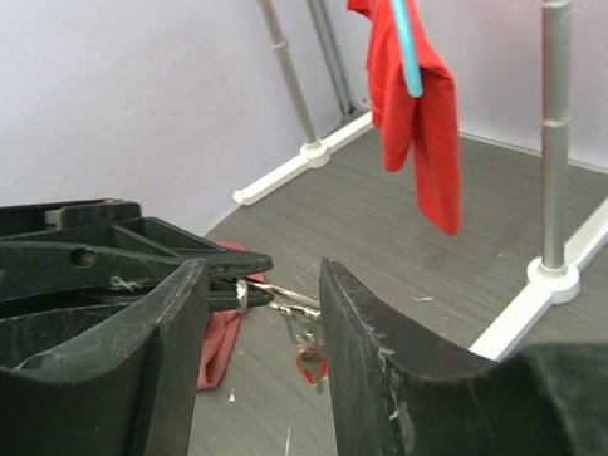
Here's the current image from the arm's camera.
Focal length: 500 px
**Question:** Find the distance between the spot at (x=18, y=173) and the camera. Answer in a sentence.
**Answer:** The camera sees the spot at (x=18, y=173) at a depth of 73.8cm.

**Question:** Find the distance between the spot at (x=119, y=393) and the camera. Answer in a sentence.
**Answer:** The camera sees the spot at (x=119, y=393) at a depth of 6.4cm.

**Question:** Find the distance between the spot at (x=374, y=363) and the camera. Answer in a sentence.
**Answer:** The camera sees the spot at (x=374, y=363) at a depth of 7.7cm.

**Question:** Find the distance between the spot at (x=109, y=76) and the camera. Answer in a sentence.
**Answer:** The camera sees the spot at (x=109, y=76) at a depth of 77.1cm.

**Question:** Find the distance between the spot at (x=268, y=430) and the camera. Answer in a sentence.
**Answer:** The camera sees the spot at (x=268, y=430) at a depth of 61.4cm.

